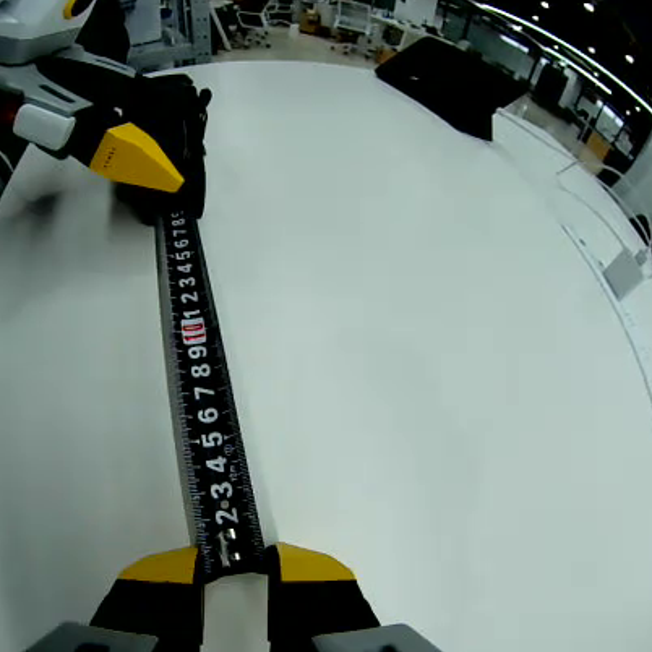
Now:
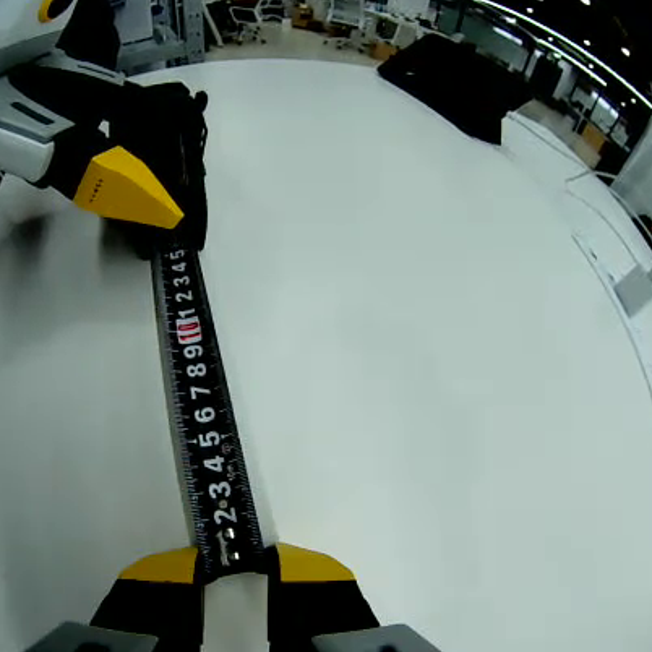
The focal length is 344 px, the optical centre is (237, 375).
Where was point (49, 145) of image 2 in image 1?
[71, 119]
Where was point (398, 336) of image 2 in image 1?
[380, 298]
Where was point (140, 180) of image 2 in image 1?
[148, 149]
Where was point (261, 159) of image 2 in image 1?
[260, 149]
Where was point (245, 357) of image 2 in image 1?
[236, 310]
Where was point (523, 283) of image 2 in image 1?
[507, 263]
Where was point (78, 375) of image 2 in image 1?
[82, 325]
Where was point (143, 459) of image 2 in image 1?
[136, 397]
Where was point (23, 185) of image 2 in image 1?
[41, 163]
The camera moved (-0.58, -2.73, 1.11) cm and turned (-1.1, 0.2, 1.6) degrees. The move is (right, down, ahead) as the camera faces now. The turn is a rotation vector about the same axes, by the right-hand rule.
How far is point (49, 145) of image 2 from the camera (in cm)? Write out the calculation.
Match in image 1: (71, 119)
Lens distortion: too large to triangulate
Estimated depth ~ 11.0 cm
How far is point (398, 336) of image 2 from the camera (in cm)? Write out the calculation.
Match in image 1: (380, 298)
Lens distortion: too large to triangulate
Estimated depth ~ 15.7 cm
